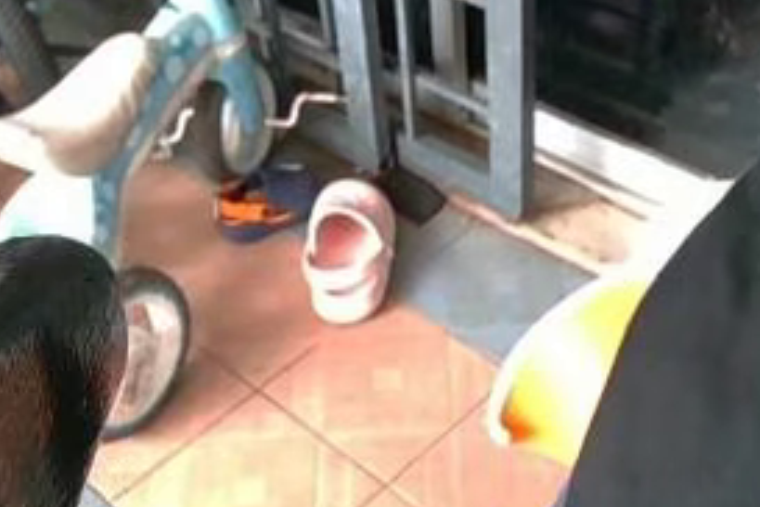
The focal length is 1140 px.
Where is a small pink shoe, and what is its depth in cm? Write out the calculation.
Pixel: (349, 252)
Edges: (337, 321), (360, 183)
Size in the image = √((360 - 337)² + (321 - 183)²) = 140 px
Physical size ≈ 14.7 cm
Distance from the camera = focal length · physical size / size in the image = 1140 · 14.7 / 140 = 119.7 cm
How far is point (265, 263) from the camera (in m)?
1.266
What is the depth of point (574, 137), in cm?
123.9
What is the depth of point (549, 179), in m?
1.294
